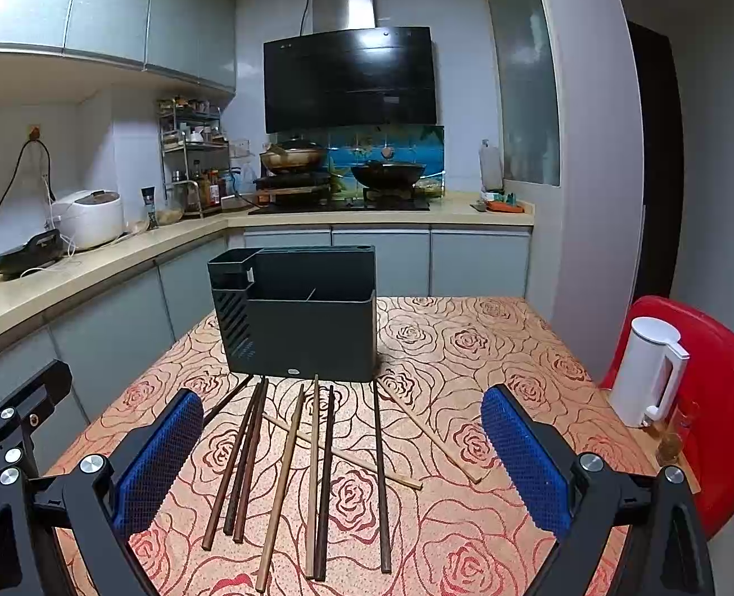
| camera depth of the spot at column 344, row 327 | 41.5 cm |
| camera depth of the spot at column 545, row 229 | 103.2 cm |
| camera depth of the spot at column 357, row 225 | 125.1 cm |
